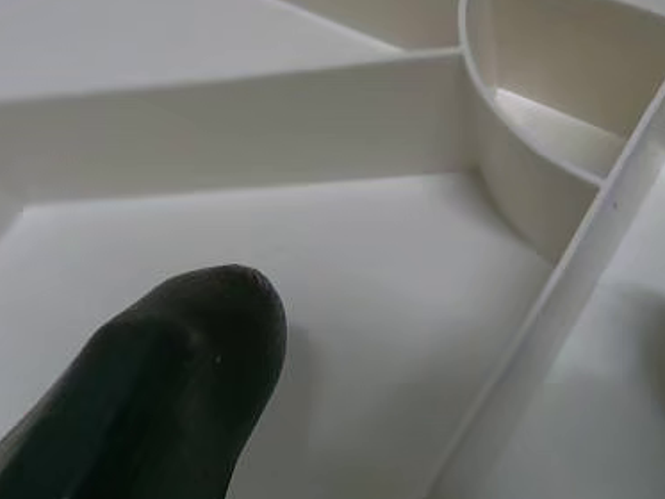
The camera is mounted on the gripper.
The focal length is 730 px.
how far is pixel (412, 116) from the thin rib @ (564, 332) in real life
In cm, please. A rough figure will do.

approximately 5 cm

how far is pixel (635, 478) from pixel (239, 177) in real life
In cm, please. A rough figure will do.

approximately 10 cm

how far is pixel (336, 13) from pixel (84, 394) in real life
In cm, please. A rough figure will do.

approximately 11 cm

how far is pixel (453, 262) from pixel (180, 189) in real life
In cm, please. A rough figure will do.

approximately 6 cm

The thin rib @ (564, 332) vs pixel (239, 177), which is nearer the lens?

the thin rib @ (564, 332)

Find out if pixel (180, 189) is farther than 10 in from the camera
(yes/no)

no

